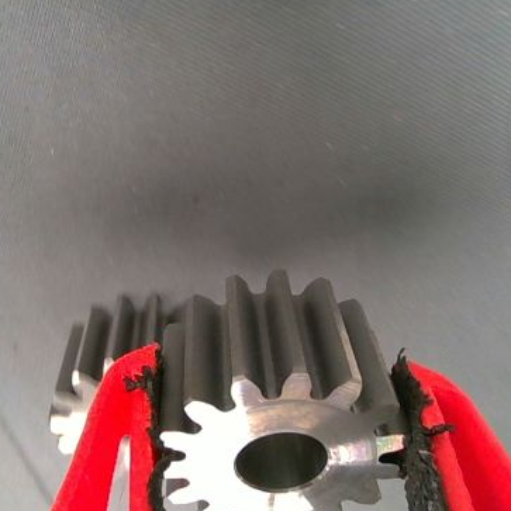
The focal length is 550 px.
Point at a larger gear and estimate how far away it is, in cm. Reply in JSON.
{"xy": [280, 417], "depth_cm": 8.2}
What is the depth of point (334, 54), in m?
0.135
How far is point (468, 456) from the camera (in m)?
0.074
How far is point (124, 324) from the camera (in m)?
0.143
